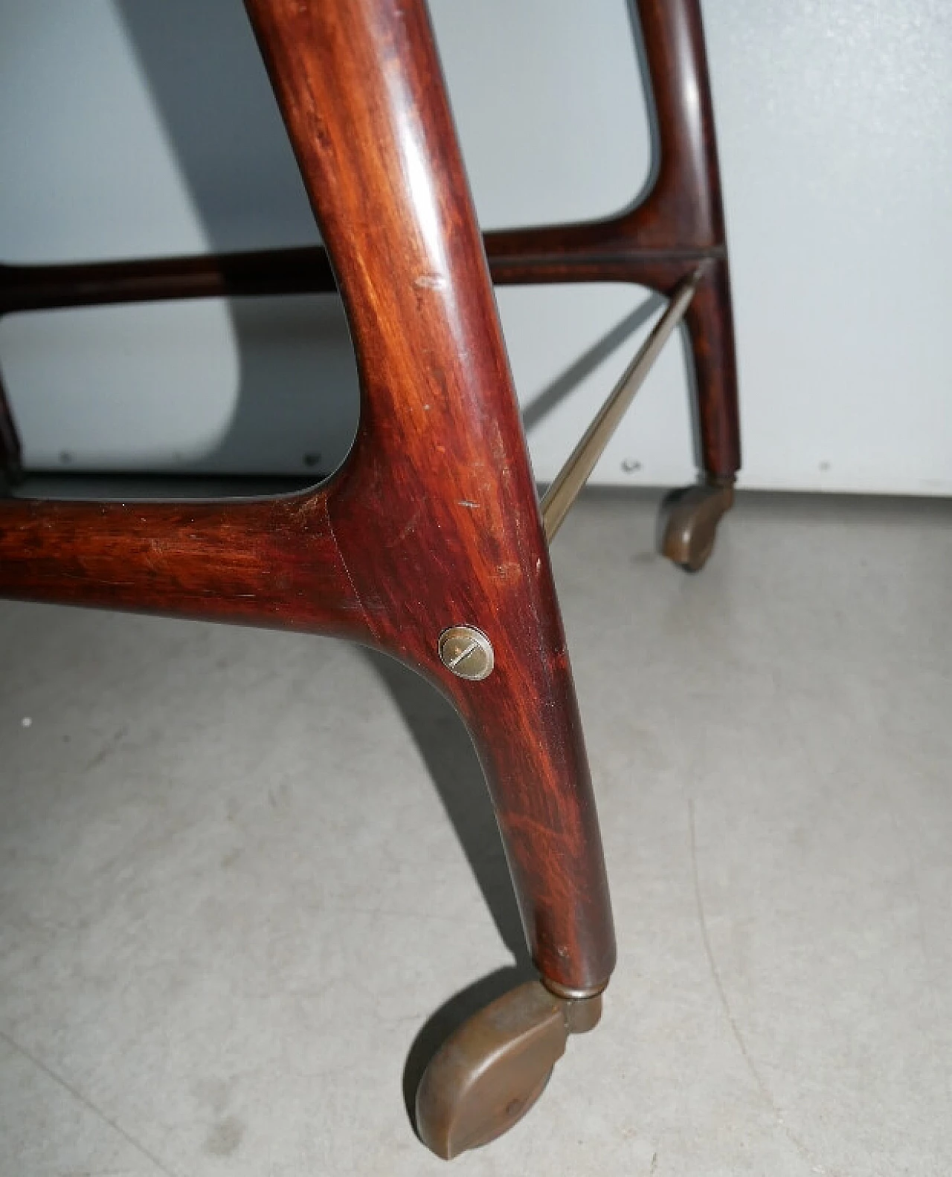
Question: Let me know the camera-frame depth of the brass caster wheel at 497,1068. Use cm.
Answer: About 44.8 cm.

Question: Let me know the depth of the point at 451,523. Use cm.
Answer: About 39.2 cm.

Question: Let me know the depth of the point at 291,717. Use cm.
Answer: About 63.7 cm.

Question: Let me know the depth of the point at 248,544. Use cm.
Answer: About 41.7 cm.

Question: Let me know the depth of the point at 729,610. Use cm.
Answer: About 66.8 cm.

